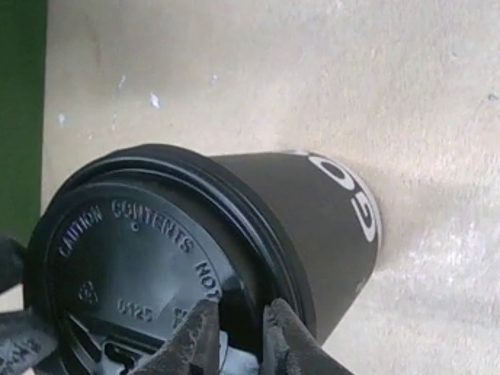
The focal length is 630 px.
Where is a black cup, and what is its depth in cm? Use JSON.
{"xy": [175, 227], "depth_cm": 15.1}
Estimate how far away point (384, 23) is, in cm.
22.1
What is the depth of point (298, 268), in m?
0.15
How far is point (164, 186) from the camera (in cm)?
15.5
